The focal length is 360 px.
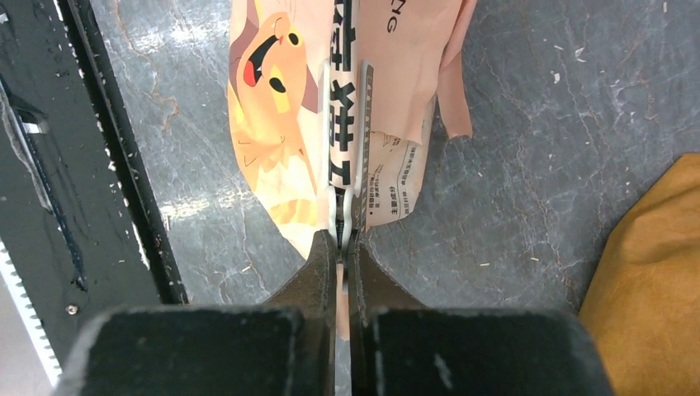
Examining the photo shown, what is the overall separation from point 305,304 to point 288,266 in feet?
0.823

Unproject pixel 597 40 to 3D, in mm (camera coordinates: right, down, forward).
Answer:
(200, -128, 284)

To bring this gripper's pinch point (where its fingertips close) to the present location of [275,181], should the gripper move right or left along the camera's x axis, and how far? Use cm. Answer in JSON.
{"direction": "left", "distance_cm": 4.0}

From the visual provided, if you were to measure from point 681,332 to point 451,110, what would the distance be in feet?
0.654

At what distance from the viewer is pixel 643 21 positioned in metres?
0.281

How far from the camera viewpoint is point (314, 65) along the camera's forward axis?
0.551ft

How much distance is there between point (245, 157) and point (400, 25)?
114 millimetres

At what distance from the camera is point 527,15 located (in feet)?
0.912

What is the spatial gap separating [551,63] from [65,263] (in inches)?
17.63

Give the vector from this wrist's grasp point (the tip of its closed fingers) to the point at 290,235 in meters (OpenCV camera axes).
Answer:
(-0.032, 0.004, 0.056)

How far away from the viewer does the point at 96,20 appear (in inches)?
10.64

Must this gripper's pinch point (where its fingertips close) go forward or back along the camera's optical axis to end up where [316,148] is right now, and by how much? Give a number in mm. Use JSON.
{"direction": "forward", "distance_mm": 26}

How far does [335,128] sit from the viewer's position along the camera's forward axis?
0.138 m

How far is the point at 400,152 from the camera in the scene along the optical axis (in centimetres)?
21.5

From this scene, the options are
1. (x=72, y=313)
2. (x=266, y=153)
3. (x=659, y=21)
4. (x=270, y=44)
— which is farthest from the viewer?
(x=72, y=313)

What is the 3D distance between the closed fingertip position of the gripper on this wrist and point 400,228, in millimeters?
174

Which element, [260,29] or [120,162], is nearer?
[260,29]

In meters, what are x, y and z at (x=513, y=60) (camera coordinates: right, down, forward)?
(0.133, -0.112, 0.286)

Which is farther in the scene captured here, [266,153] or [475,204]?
[475,204]

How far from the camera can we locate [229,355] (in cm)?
3.2

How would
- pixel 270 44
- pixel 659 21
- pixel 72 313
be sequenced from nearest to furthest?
pixel 270 44 → pixel 659 21 → pixel 72 313

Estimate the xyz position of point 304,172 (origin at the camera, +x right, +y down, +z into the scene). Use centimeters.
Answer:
(-2.5, -1.5, 20.3)

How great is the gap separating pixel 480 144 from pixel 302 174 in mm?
172

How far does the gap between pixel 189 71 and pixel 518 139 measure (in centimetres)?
27.7

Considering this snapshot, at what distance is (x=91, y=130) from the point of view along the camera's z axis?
0.946 ft

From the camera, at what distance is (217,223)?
31.1 centimetres
